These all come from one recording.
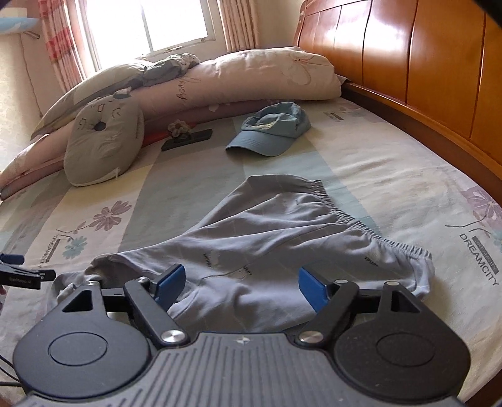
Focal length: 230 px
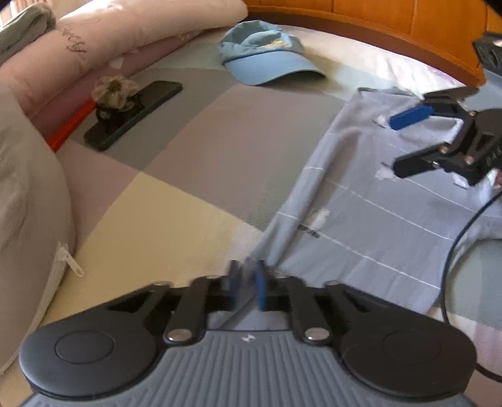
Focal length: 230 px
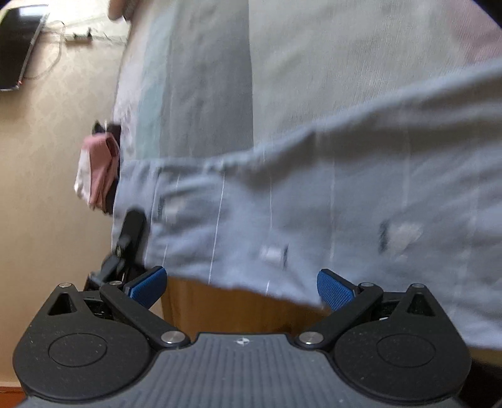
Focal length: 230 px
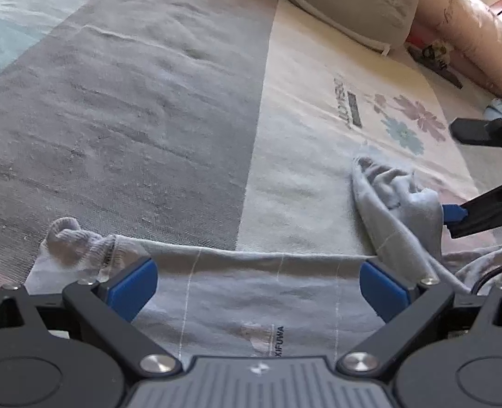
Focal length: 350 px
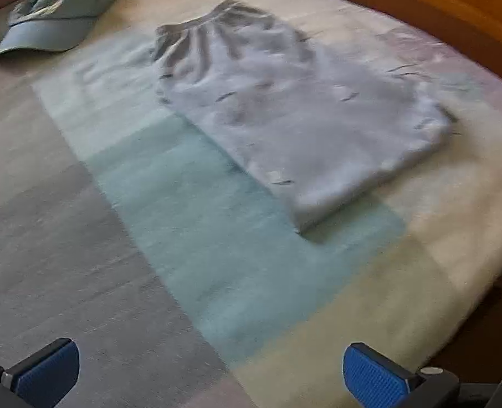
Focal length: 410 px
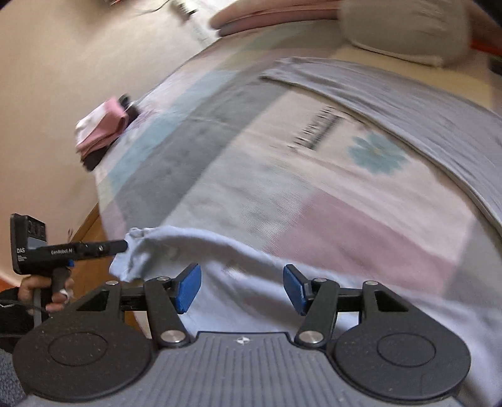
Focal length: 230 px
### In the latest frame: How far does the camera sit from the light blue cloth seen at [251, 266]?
23.3 cm

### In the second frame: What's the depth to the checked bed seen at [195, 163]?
22.3 cm

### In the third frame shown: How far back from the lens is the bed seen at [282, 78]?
16.2 cm

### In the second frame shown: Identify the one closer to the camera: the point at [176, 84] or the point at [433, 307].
the point at [433, 307]

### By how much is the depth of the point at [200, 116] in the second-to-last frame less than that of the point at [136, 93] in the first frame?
32.6 cm

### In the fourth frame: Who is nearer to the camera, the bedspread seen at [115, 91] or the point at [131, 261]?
the point at [131, 261]

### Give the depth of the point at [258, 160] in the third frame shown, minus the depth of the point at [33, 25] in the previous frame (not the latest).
-32.9 cm

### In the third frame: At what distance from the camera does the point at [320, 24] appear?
12.4 cm

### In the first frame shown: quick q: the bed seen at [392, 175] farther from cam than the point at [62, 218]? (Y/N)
N

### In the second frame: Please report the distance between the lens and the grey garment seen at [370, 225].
17.4 cm

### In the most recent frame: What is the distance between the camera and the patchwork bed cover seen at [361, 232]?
20.4 cm

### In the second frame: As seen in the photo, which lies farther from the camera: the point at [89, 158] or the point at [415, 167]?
the point at [89, 158]

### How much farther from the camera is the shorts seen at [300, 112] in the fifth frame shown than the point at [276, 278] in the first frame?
10.2 cm

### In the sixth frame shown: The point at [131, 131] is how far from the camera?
71.4 cm

